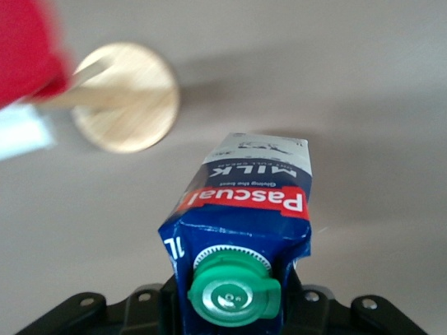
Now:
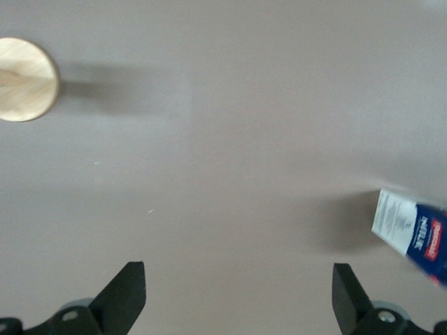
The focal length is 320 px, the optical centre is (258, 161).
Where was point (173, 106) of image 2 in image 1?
[331, 90]
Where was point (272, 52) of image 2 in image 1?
out of view
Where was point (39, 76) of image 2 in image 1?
[155, 87]
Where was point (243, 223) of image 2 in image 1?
[444, 225]
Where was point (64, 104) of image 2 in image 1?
[190, 117]
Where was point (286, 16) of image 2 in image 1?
out of view
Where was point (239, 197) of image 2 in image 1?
[436, 192]
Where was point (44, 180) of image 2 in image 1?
hidden
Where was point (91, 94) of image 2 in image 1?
[222, 95]
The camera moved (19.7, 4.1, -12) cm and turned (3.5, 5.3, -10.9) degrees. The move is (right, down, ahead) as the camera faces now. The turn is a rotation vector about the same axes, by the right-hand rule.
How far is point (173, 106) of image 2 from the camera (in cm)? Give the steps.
Same point in image 1: (331, 90)
Lens distortion: small
Corrected for the turn = (331, 90) rotated by (-3.5, -5.3, 10.9) degrees = (310, 123)
Shift in x = 310 − 173 = 137 px
Pixels from centre = 310 − 258 = 52 px
Depth = (focal length × move right − pixels from centre × move ahead) ÷ shift = (320 × 19.7 − 52 × (-12)) ÷ 137 = (6304 − (-624)) ÷ 137 = 6928 ÷ 137 = 50.6 cm
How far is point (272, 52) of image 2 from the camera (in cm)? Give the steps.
Same point in image 1: out of view, so can't triangulate
Depth ≈ 49.8 cm
